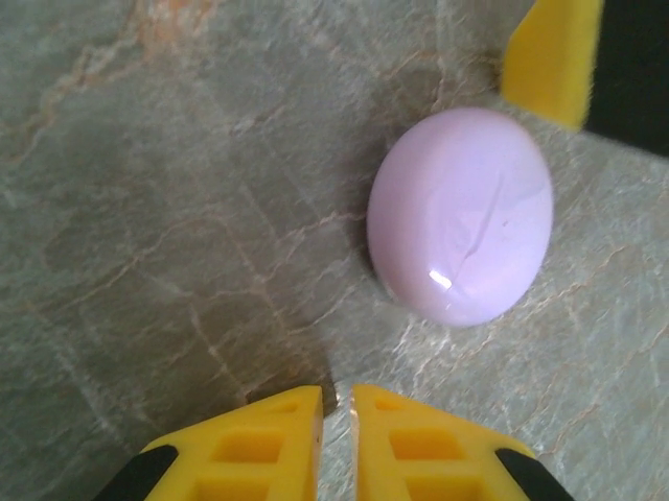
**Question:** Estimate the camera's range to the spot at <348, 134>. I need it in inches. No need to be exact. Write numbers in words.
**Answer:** Four inches

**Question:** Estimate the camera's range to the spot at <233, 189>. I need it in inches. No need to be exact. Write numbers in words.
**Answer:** Three inches

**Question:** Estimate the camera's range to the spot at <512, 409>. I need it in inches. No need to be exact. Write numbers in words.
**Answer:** Five inches

